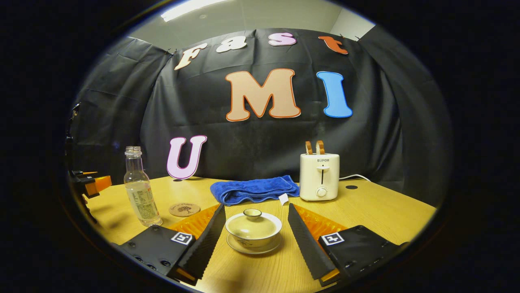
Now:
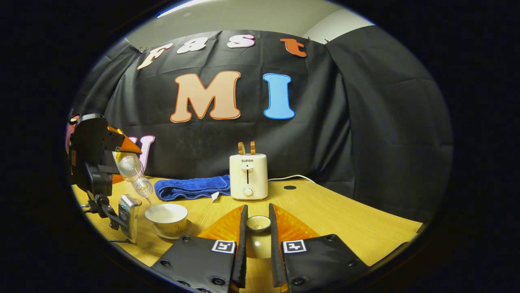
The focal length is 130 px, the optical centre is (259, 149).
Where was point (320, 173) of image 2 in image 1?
[376, 172]
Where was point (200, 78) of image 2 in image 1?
[253, 76]
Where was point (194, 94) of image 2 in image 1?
[249, 92]
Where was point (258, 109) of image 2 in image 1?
[317, 107]
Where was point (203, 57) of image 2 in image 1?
[249, 55]
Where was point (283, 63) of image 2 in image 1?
[331, 61]
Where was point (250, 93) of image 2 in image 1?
[307, 91]
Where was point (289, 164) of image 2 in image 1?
[350, 163]
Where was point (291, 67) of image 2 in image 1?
[339, 65]
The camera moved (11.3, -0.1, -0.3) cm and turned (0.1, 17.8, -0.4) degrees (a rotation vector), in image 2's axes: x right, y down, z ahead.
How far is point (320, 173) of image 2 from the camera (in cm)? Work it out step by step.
Match in image 1: (376, 172)
Lens distortion: too large to triangulate
Depth: about 67.6 cm
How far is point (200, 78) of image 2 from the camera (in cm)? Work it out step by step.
Match in image 1: (253, 76)
Lens distortion: too large to triangulate
Depth: about 59.1 cm
